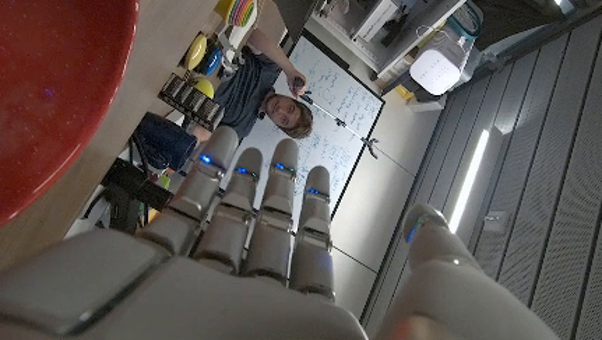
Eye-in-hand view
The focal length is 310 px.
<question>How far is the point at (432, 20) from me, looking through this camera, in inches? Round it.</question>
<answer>77</answer>
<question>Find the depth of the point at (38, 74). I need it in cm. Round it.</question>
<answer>20</answer>
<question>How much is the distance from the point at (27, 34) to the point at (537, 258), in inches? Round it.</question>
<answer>71</answer>
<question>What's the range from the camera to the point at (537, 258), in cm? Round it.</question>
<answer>138</answer>
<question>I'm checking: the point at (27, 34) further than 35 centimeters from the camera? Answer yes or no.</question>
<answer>no</answer>
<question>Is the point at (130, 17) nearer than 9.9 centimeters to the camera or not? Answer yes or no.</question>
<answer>no</answer>
